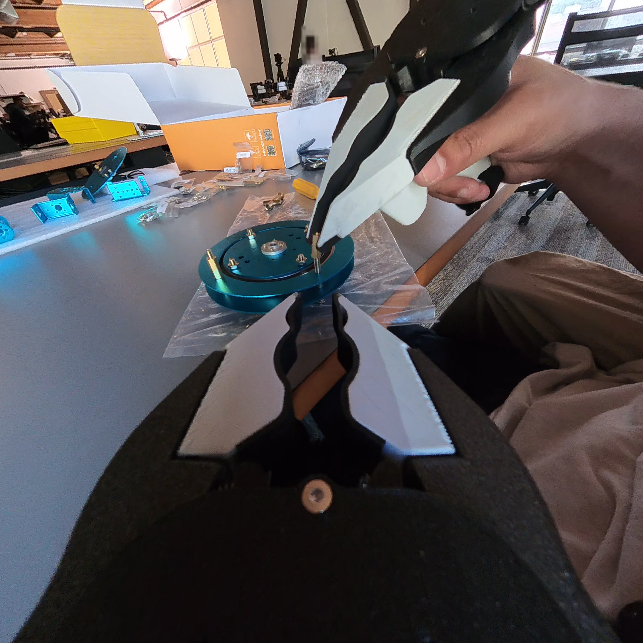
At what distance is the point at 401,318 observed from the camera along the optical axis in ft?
0.578

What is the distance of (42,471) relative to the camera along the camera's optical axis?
0.125 meters

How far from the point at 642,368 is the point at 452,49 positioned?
300mm

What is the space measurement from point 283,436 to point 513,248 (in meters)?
2.002

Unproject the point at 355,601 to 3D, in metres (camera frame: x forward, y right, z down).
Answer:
(0.040, 0.005, 0.041)

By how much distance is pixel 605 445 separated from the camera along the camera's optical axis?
169mm

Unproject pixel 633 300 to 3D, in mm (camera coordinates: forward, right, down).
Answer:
(273, 315, -21)

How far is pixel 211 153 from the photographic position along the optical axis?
55.0 cm

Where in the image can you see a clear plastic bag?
(208, 327)

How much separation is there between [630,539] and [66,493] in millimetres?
263

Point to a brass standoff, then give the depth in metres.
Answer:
(315, 251), 0.171 metres

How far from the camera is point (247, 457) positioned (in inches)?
2.51

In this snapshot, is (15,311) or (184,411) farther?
(15,311)

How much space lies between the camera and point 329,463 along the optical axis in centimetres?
12.9

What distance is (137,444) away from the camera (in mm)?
64

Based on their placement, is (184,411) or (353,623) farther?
(184,411)

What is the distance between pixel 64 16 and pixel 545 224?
2.537 m

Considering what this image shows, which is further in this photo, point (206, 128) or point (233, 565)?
point (206, 128)

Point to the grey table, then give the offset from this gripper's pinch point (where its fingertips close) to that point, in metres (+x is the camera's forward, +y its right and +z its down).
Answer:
(87, 313), offset (0.067, -0.191, 0.008)

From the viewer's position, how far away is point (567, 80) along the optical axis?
160 mm
